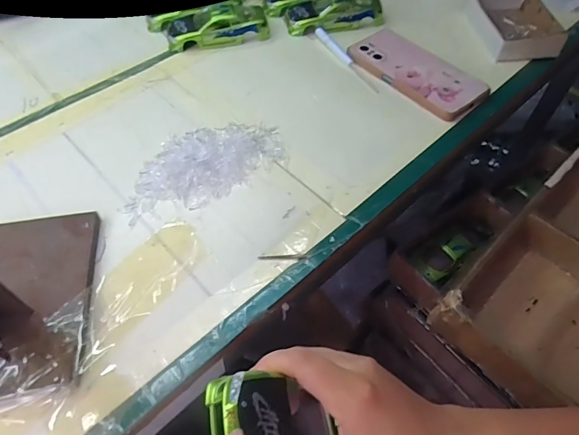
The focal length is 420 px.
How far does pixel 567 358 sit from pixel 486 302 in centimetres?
8.1

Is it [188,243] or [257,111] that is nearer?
[188,243]

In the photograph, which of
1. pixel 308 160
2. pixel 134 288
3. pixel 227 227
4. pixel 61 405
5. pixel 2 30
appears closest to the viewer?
pixel 61 405

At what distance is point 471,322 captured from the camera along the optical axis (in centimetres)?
36.9

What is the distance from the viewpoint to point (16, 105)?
18.02 inches

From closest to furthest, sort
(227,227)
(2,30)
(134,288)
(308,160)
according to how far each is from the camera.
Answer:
1. (134,288)
2. (227,227)
3. (308,160)
4. (2,30)

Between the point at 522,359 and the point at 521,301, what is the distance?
88 mm

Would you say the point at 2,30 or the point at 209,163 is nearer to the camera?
the point at 209,163

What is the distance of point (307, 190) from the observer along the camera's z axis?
396mm

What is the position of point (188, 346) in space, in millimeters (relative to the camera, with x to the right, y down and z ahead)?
(-76, 96, 313)

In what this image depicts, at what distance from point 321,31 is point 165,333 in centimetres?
41.3

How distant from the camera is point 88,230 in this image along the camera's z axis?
355mm

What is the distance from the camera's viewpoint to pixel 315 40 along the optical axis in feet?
1.733

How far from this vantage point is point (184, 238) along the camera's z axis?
0.365 metres

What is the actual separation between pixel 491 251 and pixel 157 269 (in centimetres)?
31.2

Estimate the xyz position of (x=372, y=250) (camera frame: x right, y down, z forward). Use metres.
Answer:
(0.169, 0.066, 0.853)

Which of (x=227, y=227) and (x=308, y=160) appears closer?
(x=227, y=227)

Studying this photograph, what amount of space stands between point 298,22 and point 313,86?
0.356 feet

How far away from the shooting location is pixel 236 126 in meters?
0.442

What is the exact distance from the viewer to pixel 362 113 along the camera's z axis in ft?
1.492

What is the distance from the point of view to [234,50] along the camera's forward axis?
521 mm

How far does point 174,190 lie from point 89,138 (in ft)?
0.391

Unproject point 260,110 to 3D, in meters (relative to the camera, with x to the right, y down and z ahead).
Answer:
(-0.032, -0.118, 0.462)
